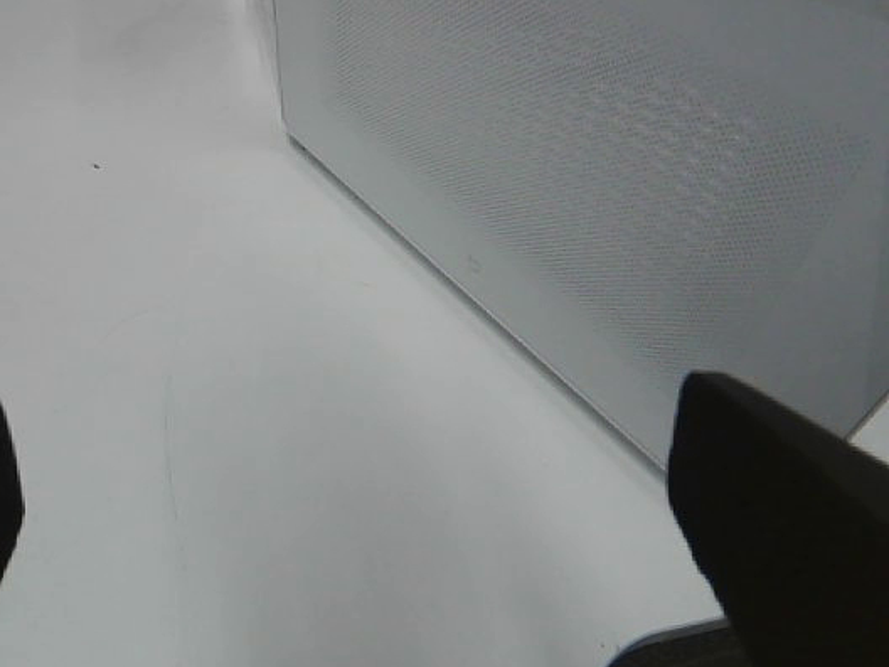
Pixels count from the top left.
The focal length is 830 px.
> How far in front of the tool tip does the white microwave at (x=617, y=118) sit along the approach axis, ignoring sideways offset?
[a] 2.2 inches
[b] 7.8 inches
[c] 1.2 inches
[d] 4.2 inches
b
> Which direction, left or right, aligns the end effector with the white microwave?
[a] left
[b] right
b
